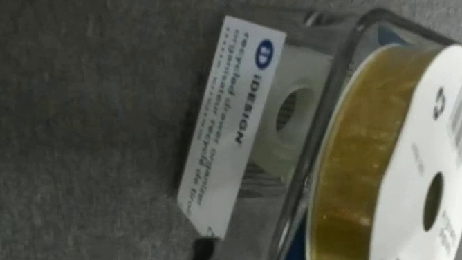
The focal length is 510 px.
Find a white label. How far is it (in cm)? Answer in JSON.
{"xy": [250, 42], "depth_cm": 17.5}
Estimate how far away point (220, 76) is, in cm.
18.8
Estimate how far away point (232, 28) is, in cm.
18.6
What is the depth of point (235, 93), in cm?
17.9
